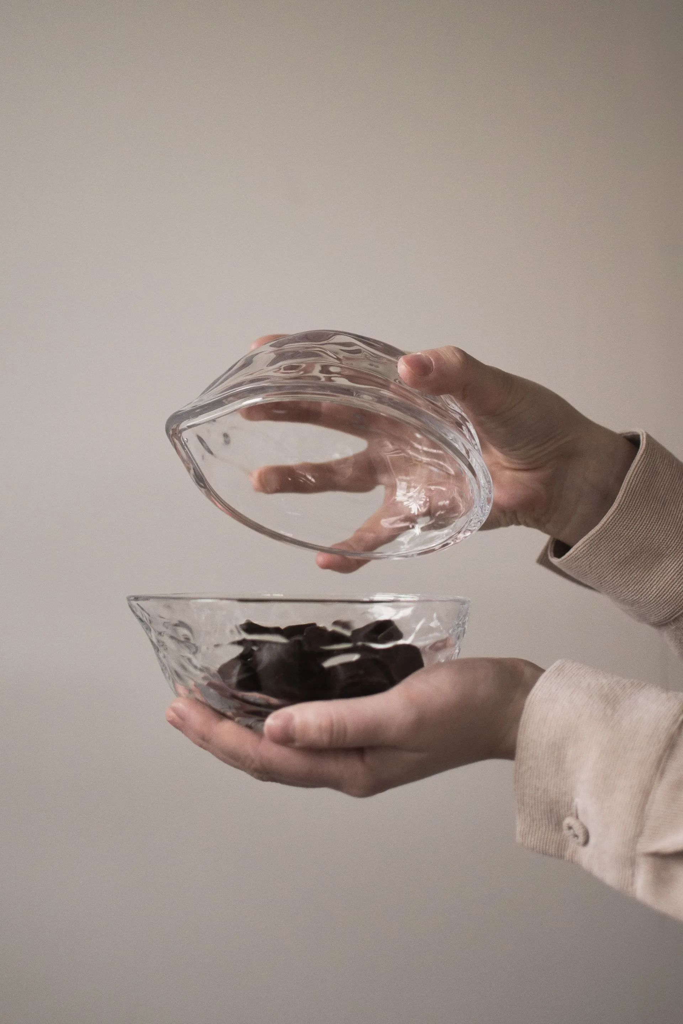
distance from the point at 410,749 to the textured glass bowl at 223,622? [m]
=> Approx. 0.105 m
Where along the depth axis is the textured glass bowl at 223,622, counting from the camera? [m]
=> Approx. 0.559 m
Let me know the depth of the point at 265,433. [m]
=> Approx. 0.604 m
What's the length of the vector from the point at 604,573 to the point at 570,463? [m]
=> Approx. 0.074 m
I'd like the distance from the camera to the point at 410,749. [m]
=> Approx. 0.546 m
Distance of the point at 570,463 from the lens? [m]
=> Approx. 0.747 m
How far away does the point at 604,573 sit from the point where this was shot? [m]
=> Approx. 0.720 m
